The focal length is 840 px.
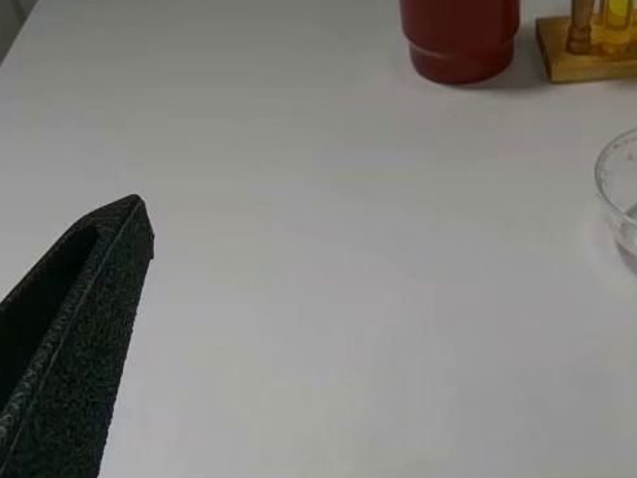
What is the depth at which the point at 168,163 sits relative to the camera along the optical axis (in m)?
0.512

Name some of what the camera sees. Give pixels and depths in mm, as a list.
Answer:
- yellow tube [618, 7]: 497 mm

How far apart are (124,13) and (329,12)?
161mm

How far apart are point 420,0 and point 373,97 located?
0.218ft

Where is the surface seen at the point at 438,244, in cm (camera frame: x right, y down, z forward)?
(6.3, 0.3, 42.9)

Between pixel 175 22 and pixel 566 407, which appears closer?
pixel 566 407

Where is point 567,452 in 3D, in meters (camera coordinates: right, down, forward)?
(0.102, 0.087, 0.330)

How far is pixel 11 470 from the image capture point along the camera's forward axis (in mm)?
82

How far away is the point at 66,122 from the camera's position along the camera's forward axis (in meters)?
0.560

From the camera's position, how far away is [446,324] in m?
0.390

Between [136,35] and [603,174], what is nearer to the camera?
[603,174]

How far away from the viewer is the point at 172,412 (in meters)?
0.378

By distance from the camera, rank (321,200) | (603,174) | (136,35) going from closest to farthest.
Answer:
(603,174) < (321,200) < (136,35)

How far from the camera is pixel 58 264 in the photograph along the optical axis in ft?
0.352

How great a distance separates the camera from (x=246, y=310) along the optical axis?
417 mm

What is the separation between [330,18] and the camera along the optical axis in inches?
23.88

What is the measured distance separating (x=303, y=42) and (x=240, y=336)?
0.260m

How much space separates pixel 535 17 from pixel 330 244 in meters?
0.248
